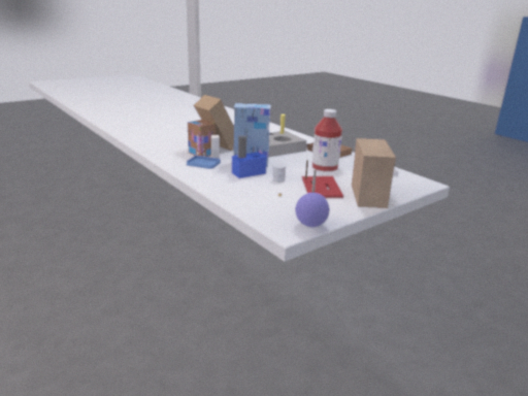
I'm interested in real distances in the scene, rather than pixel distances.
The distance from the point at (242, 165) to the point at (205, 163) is 140mm.
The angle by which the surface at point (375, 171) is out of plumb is 0°.
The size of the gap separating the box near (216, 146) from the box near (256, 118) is 42mm.
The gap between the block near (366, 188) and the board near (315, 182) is 26mm.
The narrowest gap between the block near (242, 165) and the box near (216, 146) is 102mm.
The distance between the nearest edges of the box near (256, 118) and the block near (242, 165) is 13mm.
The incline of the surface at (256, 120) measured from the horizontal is 90°.
